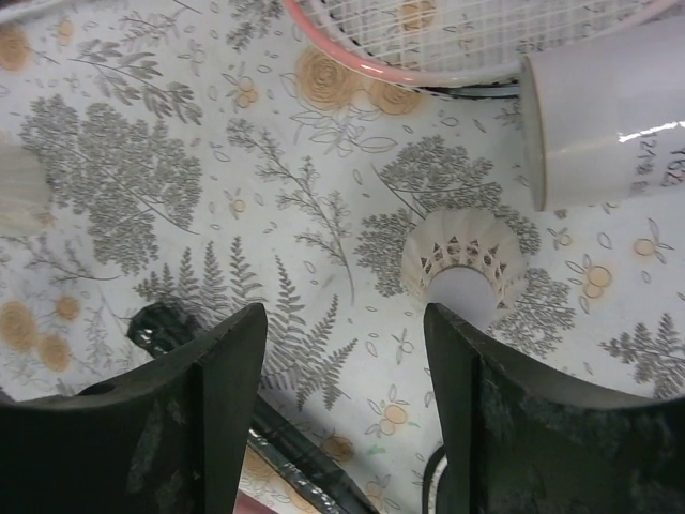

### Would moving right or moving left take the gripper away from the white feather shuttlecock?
right

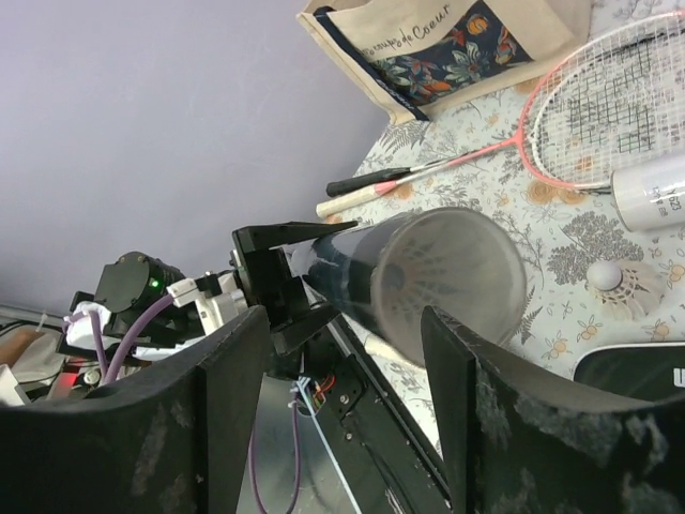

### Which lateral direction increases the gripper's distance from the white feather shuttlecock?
left

